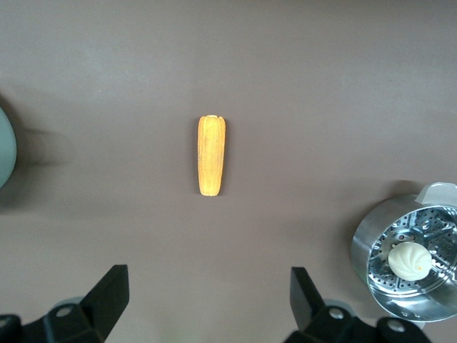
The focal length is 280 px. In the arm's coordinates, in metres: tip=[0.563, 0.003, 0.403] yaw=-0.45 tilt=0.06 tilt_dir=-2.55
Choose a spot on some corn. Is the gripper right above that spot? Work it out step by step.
Corn: pixel (211, 125)
Going straight down, the gripper lands at: (229, 168)
Gap right in the picture ≈ -0.029 m
Gap up in the picture ≈ 0.086 m
Picture right, in the arm's axes = (cos(yaw), sin(yaw)) = (cos(-0.45), sin(-0.45)) = (0.900, -0.435)
Picture up, in the arm's axes = (-sin(yaw), cos(yaw)) = (0.435, 0.900)
Move = gap right × picture right + gap up × picture up = -0.029 × (0.900, -0.435) + 0.086 × (0.435, 0.900) = (0.011, 0.090) m
Goal = tip + move = (0.563, 0.003) + (0.011, 0.090) = (0.574, 0.093) m
Length of the move = √(0.011² + 0.090²) = 0.091 m
Lined up (within 0.02 m)? 0.091 ≥ 0.02, so no
